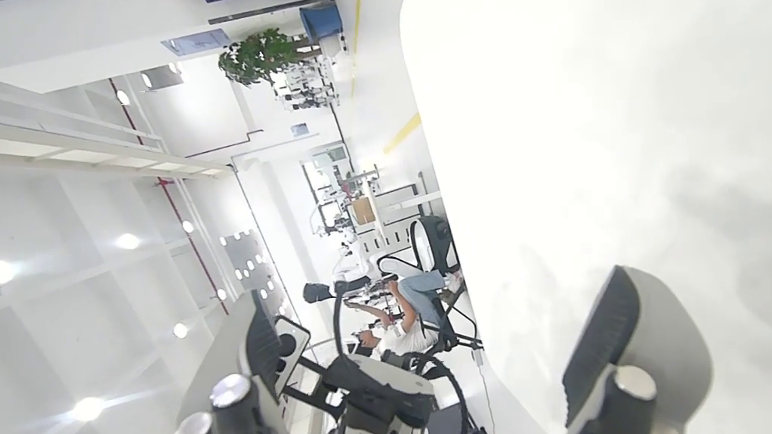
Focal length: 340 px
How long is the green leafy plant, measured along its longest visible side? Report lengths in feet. 3.6
